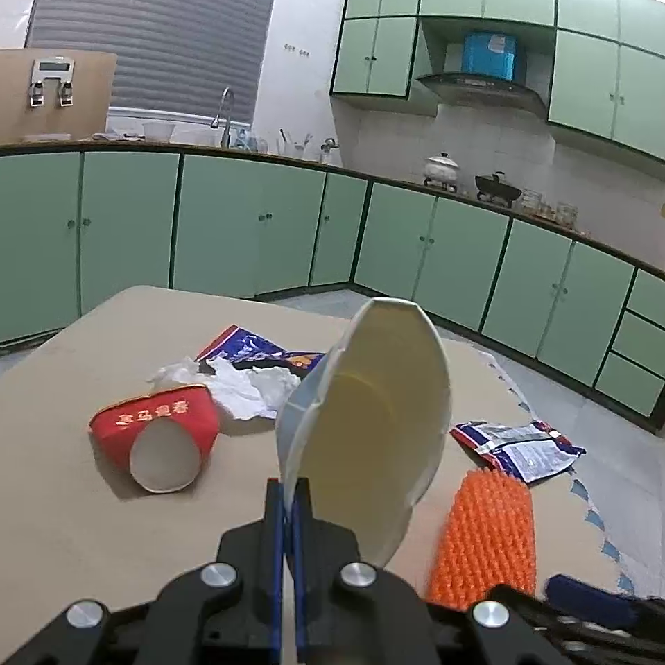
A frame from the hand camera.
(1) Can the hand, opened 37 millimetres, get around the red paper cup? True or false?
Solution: false
